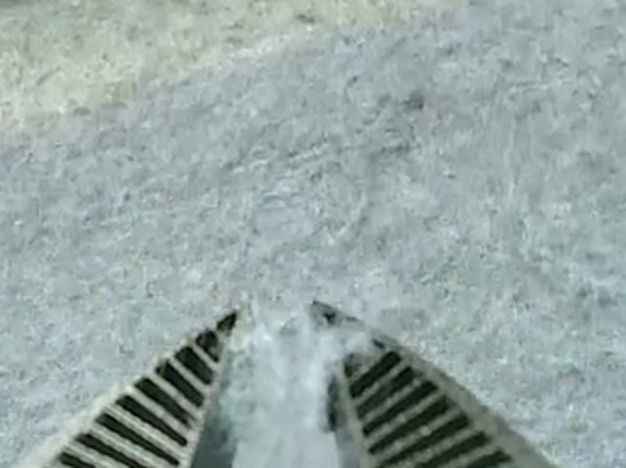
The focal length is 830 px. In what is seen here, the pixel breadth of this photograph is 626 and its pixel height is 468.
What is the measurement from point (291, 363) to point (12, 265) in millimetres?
232

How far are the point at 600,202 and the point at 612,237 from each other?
0.014 metres

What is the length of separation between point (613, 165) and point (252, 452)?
23.8 cm

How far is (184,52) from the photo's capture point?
1.174ft

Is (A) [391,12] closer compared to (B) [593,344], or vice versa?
(B) [593,344]

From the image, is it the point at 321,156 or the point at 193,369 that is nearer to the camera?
the point at 193,369

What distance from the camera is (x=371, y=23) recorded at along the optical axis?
355 millimetres

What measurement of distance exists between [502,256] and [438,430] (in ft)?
0.690

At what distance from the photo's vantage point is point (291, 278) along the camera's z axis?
311mm

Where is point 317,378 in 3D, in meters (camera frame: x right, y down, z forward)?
(0.001, 0.021, 0.121)

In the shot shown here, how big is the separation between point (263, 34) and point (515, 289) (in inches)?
6.02

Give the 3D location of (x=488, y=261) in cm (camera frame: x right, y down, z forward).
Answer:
(6.4, 1.0, 30.7)

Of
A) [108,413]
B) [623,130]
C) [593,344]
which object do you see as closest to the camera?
[108,413]

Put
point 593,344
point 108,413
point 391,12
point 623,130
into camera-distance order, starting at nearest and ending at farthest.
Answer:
1. point 108,413
2. point 593,344
3. point 623,130
4. point 391,12

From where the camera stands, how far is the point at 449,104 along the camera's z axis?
1.098 ft

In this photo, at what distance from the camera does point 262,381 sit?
4.81 inches

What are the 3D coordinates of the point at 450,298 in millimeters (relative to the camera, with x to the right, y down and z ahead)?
(50, 23, 302)

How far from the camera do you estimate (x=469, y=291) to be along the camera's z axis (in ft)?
0.993

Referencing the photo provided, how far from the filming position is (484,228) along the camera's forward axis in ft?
1.022

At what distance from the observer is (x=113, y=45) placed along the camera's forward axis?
1.191ft

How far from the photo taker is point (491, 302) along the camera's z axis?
300 mm

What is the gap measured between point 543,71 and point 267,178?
4.71 inches
